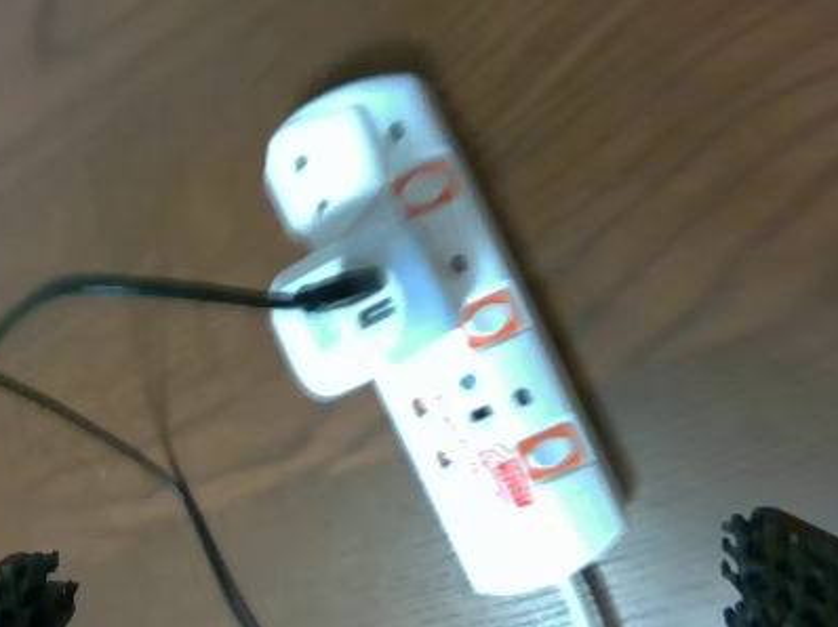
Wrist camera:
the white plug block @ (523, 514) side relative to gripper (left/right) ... right
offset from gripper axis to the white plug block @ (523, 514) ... right: 5.8 cm, down: 9.9 cm
